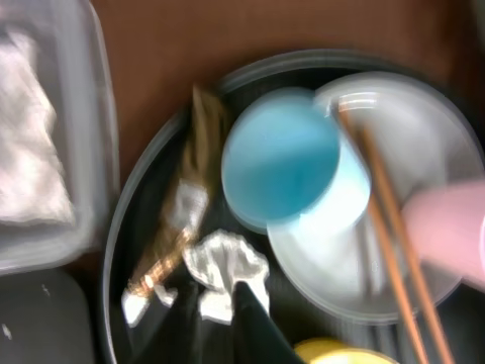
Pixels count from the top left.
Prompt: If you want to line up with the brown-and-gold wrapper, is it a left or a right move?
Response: left

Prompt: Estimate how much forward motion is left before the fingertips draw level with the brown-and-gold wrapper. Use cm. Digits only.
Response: 13.3

